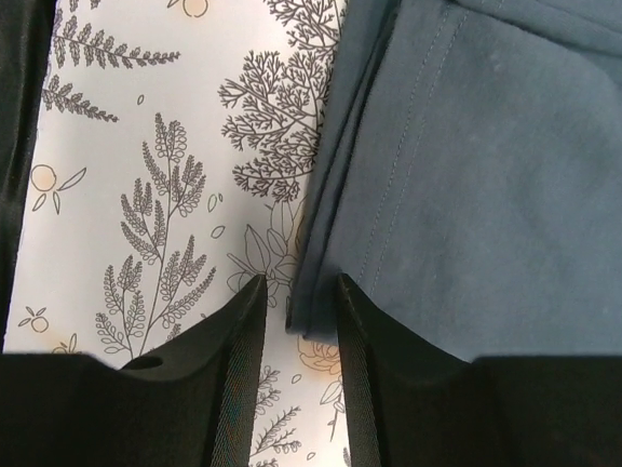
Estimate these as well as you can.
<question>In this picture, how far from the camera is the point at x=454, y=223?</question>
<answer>6.2 inches</answer>
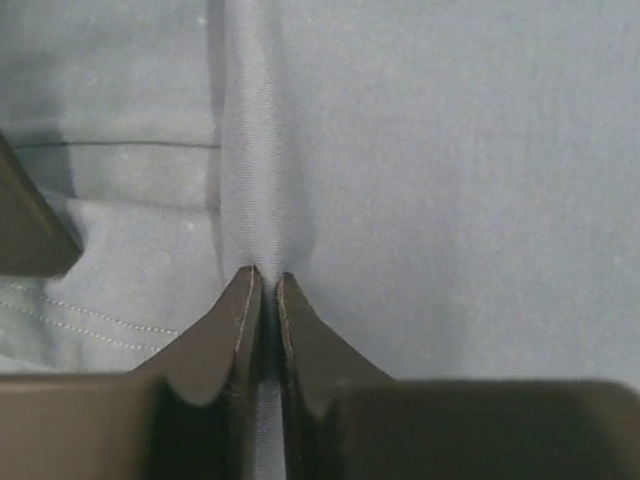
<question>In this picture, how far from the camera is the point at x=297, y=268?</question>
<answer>6.5 inches</answer>
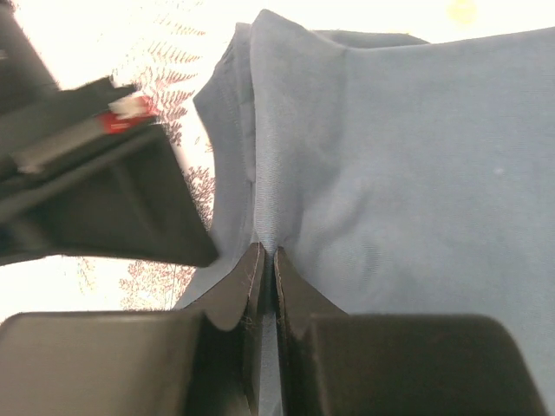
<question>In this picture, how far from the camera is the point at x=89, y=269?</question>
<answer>10.0 inches</answer>
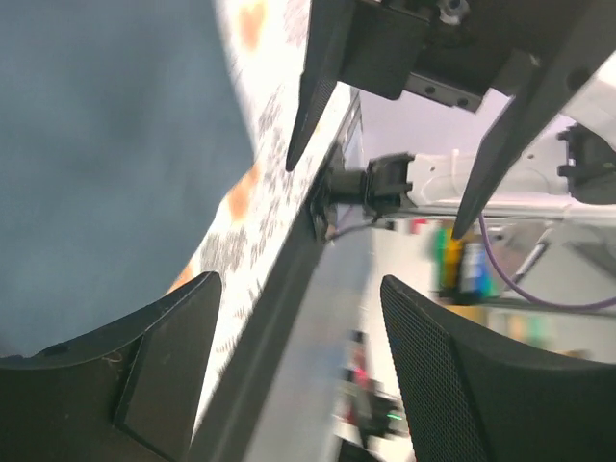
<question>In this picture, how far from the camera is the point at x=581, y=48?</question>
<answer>5.9 inches</answer>
